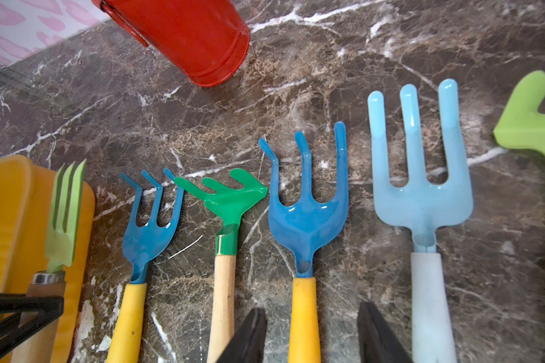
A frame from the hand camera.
What left-right shift would put the TCP in line with the blue fork near <305, 217>, in inches? Use a full sentence. Answer: Taken left-right from the claw, the blue fork near <305, 217> is located 0.2 inches to the left.
Compute the distance along the gripper's forward axis from the finger tips to the blue fork near <305, 217>. In inches, please. Use a full sentence. Answer: Along the gripper's pointing direction, the blue fork near <305, 217> lies ahead of the fingertips by 3.7 inches.
